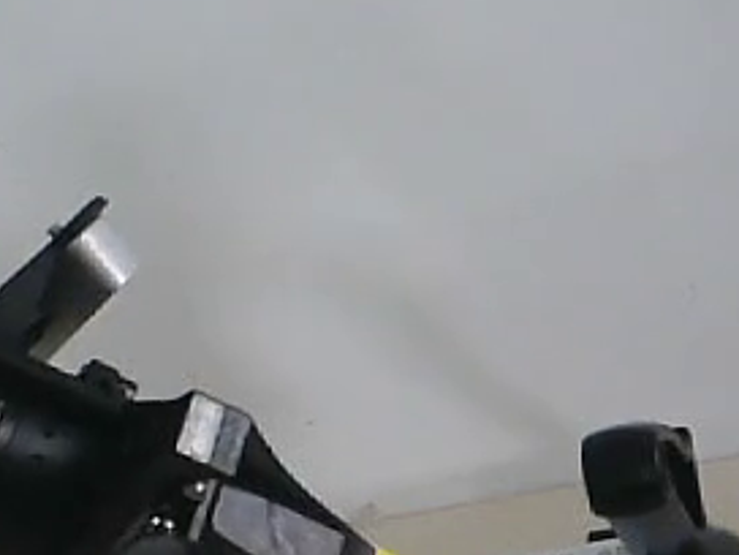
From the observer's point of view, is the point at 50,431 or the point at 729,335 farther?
the point at 729,335

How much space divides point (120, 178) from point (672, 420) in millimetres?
326

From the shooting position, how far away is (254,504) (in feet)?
1.275

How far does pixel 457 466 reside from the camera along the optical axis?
76.0 centimetres

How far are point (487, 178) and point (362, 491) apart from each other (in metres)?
0.206

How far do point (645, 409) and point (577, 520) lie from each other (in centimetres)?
7.2

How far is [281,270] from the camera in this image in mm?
731

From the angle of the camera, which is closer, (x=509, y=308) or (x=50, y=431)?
(x=50, y=431)

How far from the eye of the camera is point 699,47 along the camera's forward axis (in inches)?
25.36

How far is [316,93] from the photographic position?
688 millimetres

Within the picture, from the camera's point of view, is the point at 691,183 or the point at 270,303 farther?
the point at 270,303

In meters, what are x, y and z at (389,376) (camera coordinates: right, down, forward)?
(0.011, 0.055, 0.745)

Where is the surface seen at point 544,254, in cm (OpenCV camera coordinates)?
(9.2, -1.2, 70.0)

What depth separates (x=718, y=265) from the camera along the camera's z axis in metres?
0.686

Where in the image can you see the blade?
[639, 469]

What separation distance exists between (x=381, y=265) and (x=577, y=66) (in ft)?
0.493

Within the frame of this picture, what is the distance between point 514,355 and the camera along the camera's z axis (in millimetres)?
727

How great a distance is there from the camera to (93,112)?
71.4cm
